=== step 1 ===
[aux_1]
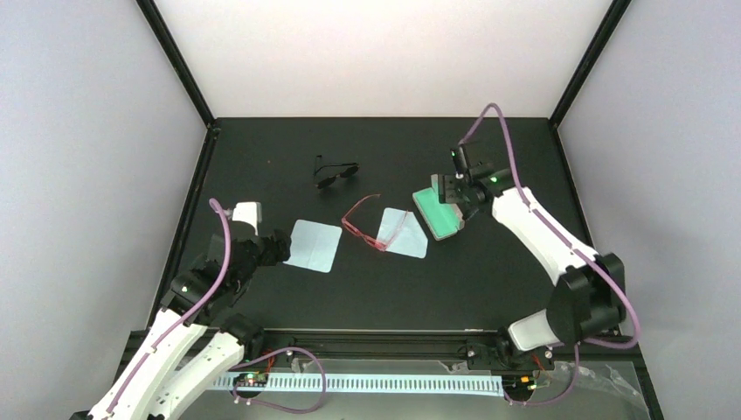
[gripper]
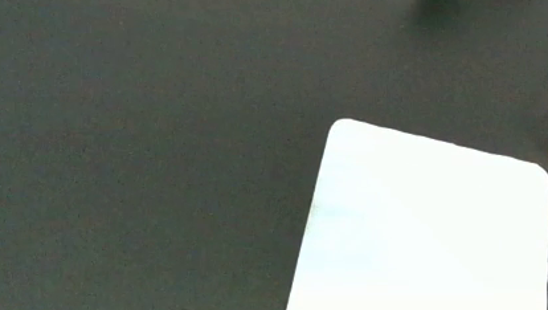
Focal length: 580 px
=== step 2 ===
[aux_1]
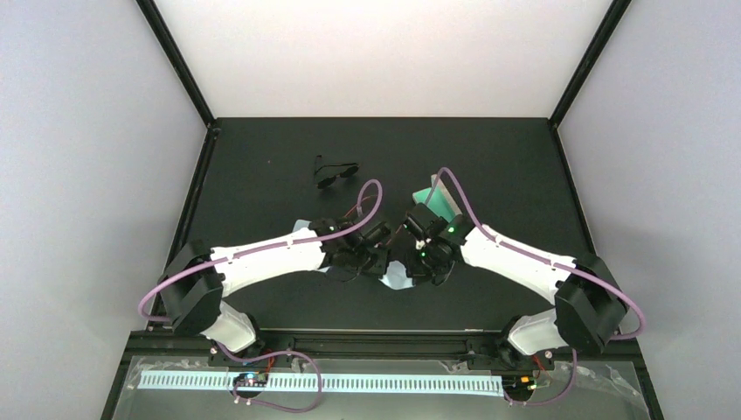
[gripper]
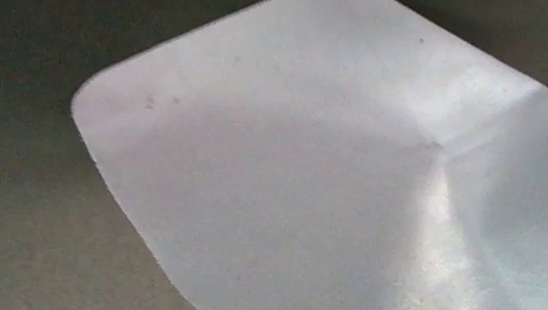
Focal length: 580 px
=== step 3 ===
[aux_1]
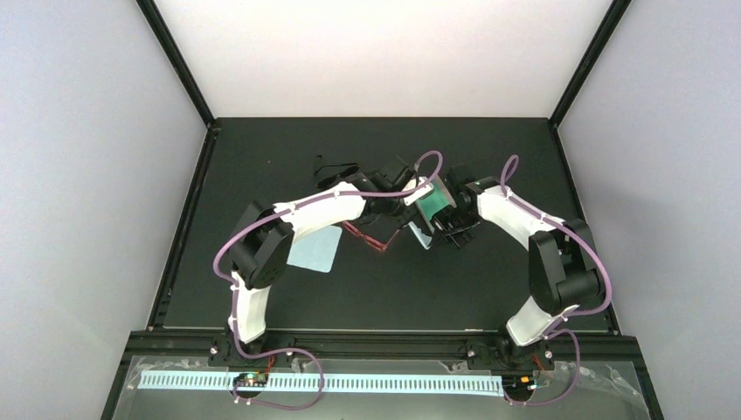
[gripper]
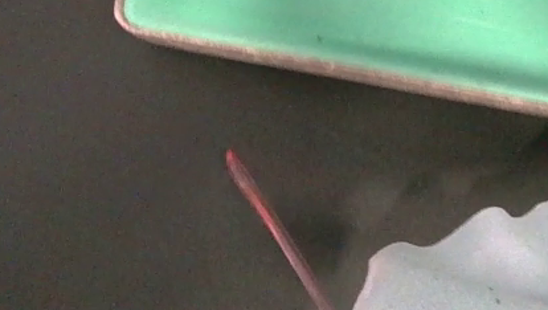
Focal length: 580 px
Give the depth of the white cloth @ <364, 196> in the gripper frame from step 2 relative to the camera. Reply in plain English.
16.0 centimeters.
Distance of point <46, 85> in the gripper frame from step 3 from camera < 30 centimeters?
Yes
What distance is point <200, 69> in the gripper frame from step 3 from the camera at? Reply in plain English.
Looks like 18.9 centimeters.
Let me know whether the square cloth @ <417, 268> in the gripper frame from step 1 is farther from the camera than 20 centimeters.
Yes
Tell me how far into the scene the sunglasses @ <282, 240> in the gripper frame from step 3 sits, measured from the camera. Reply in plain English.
Roughly 18.1 centimeters.
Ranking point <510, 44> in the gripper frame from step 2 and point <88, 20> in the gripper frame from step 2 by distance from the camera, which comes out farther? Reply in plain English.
Point <510, 44> in the gripper frame from step 2 is deeper.
